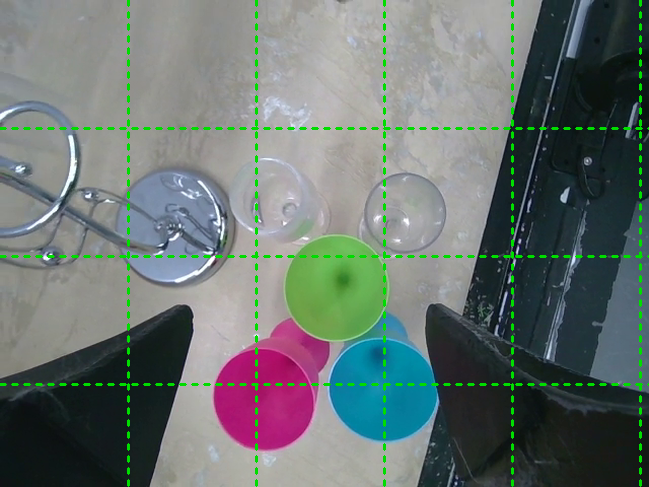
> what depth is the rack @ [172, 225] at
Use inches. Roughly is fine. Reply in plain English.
Approximately 18 in.
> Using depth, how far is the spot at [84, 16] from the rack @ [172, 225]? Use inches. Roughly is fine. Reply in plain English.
12 in
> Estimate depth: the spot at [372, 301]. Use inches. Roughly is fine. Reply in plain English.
13 in.
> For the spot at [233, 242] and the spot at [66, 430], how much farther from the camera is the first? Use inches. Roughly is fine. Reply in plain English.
Around 16 in deeper.
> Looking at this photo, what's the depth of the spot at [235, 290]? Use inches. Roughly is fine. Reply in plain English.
I'd estimate 19 in.
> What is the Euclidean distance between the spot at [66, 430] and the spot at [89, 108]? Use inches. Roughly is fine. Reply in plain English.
~21 in
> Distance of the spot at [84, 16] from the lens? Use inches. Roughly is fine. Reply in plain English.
The depth is 20 in.
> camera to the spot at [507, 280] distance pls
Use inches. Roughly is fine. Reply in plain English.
I'd say 18 in.
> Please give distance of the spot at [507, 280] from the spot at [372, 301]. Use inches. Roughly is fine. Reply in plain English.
approx 9 in
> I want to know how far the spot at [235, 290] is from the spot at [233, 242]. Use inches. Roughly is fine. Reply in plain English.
The distance is about 2 in.
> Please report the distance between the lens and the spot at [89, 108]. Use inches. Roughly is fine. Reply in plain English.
20 in or so.
